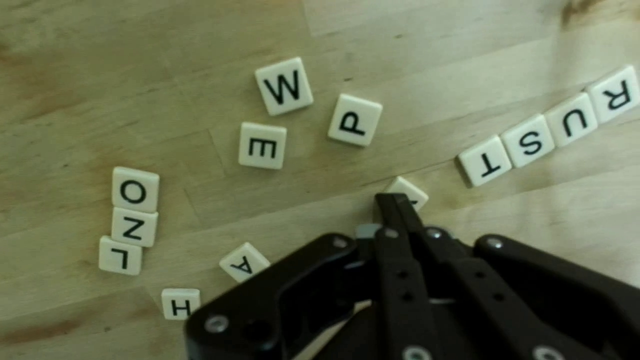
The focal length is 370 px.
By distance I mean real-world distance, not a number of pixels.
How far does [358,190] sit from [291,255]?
0.065m

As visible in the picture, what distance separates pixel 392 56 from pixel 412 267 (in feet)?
0.279

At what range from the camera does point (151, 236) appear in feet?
0.560

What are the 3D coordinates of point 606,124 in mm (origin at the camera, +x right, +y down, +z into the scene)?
(125, -25, 162)

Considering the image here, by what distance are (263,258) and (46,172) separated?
0.335 ft

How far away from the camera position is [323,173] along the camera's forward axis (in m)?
0.166

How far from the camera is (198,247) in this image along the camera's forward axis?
0.180 meters

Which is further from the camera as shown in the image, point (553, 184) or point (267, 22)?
point (553, 184)

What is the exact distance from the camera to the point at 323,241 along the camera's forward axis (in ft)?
0.393

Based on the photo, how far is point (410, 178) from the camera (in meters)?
0.169

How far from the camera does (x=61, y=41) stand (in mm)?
136

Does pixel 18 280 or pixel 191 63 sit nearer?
pixel 191 63

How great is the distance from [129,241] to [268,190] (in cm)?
7.0

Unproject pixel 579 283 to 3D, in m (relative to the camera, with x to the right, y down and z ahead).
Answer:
(0.069, 0.028, 0.099)

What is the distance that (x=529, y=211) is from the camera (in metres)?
0.180

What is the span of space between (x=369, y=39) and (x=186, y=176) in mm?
97

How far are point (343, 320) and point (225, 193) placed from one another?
3.16 inches

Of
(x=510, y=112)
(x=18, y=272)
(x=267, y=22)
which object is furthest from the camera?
(x=18, y=272)

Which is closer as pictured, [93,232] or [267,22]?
[267,22]

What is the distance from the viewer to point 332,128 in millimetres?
152

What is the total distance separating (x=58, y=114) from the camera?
0.148m

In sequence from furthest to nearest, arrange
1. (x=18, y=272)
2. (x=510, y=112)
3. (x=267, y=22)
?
(x=18, y=272) > (x=510, y=112) > (x=267, y=22)

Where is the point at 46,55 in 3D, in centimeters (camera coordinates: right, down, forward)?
(-10.3, -4.7, 13.8)
